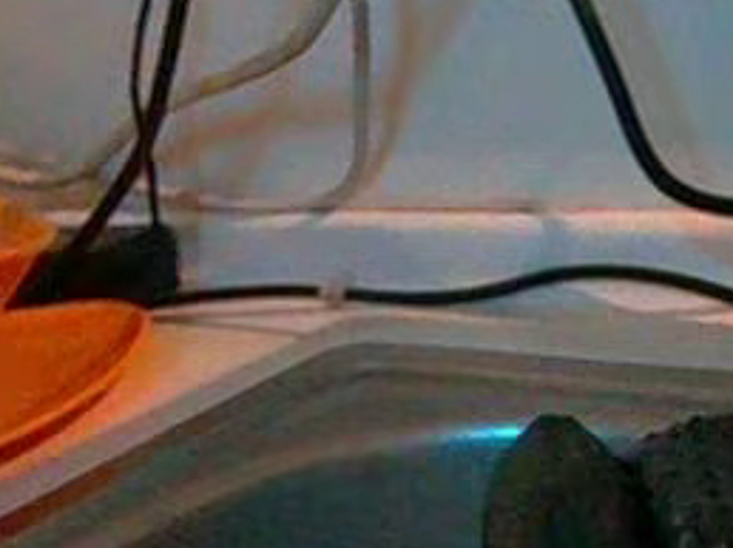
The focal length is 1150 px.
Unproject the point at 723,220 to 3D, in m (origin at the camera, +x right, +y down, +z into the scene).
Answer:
(0.126, -0.020, 0.395)

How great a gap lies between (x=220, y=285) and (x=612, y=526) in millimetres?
472

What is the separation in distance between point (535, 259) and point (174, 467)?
0.165 metres

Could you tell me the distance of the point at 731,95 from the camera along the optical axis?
1.260 ft

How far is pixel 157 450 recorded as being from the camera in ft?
1.231

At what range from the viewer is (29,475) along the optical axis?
0.372 m

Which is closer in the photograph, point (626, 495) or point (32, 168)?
point (626, 495)

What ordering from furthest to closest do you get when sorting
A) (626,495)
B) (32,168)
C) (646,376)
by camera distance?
(32,168), (646,376), (626,495)

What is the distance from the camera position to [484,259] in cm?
46.3

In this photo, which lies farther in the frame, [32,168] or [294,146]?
[32,168]

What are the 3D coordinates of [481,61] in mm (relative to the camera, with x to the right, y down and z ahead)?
(44, -81, 445)

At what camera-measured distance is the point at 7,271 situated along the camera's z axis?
38.9 centimetres

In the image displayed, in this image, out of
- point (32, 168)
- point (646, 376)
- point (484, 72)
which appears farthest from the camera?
point (32, 168)

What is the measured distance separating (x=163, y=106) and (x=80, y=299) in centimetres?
11.7

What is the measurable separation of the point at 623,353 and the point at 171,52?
0.197 metres

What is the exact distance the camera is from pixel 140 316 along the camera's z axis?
18.21 inches

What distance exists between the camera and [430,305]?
475mm

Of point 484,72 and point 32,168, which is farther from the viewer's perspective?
point 32,168

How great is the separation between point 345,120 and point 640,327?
0.159 metres

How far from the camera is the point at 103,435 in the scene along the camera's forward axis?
1.315 feet

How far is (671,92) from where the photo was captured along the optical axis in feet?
1.308

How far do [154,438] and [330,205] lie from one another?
16.1 centimetres

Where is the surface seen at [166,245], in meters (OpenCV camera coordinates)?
(-0.090, -0.012, 0.548)
